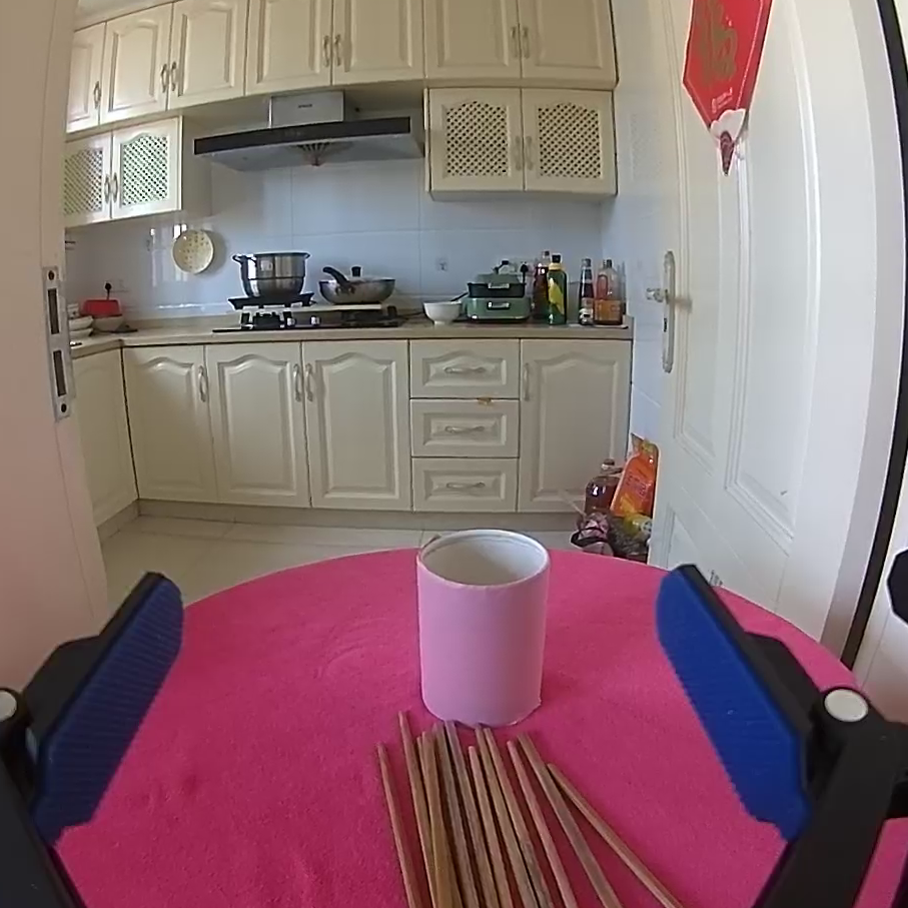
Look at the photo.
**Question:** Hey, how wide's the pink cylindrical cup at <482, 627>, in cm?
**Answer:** 7.6 cm.

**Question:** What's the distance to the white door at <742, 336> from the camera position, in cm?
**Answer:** 82.4 cm.

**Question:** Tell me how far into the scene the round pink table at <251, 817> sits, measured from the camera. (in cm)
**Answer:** 27.2 cm.

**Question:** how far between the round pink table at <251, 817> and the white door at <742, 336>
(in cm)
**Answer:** 86.2 cm.

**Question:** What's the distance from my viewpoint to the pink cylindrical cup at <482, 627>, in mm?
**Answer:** 335 mm.

